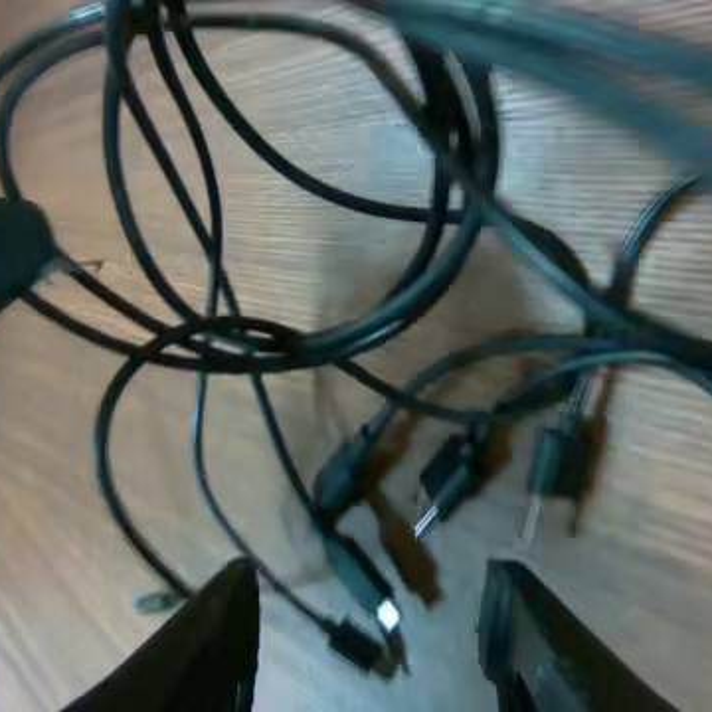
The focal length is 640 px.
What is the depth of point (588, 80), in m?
0.16
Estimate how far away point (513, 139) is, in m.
0.18
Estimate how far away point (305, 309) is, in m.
0.23
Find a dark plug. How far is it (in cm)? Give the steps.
Pixel: (457, 463)
Edge pixels: (428, 465), (469, 495)
Size in pixels = sqrt((469 - 428)^2 + (495 - 465)^2) = 51 px
Actual size: about 1.5 cm
Depth = focal length * actual size / size in pixels = 640 * 1.5 / 51 = 18.8 cm
